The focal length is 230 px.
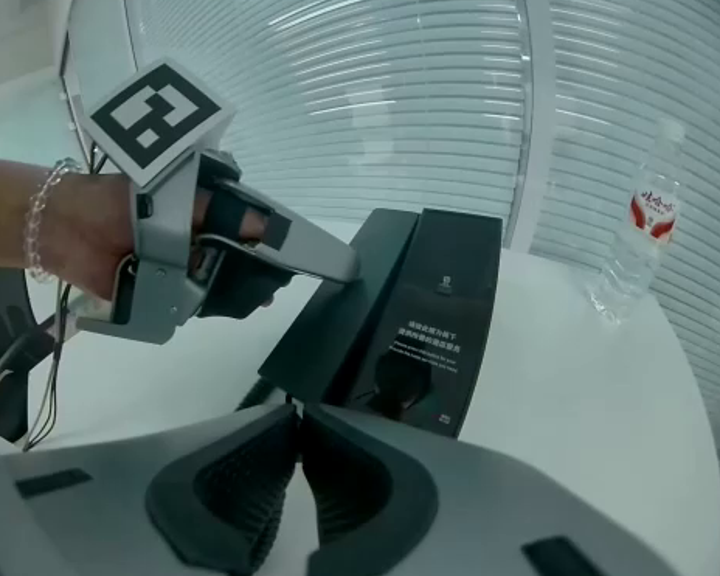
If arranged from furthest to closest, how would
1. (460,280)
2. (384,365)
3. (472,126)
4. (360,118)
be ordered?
1. (360,118)
2. (472,126)
3. (460,280)
4. (384,365)

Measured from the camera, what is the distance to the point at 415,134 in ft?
1.19

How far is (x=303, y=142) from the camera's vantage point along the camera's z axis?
44.0cm

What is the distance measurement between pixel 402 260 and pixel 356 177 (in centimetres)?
32.9

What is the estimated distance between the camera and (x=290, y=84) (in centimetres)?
37.0

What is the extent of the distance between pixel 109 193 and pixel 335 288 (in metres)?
0.16

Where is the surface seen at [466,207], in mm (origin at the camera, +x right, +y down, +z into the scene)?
(189, -140, 400)

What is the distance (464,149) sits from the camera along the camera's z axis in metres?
0.35

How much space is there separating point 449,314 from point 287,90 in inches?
20.12

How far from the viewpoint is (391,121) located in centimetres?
36.4

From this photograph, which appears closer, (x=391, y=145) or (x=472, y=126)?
(x=472, y=126)

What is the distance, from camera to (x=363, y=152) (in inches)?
16.32

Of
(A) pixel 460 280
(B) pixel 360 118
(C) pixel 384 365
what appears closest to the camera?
(C) pixel 384 365

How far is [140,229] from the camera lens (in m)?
0.08

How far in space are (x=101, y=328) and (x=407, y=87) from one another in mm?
478

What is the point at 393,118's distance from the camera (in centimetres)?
36.0

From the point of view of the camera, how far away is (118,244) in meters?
0.08

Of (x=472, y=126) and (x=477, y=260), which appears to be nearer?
(x=477, y=260)

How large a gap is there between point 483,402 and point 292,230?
0.773ft

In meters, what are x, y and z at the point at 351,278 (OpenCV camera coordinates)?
(-0.006, -0.007, 0.165)

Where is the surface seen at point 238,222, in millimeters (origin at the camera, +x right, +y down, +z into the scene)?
(-67, -38, 117)

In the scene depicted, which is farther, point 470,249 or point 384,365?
point 470,249

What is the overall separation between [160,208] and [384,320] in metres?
0.15
